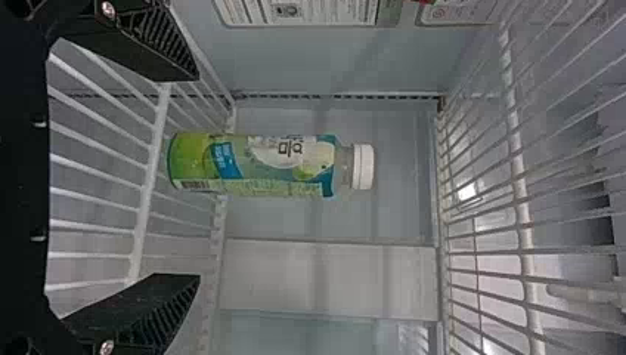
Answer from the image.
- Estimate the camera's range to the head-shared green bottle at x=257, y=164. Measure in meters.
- 0.268m
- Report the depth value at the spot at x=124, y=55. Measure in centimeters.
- 14.9cm
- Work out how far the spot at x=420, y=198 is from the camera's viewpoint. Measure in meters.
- 0.421m
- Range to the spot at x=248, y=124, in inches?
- 17.6in
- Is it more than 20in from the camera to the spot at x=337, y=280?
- no
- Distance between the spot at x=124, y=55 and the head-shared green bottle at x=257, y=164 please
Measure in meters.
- 0.134m
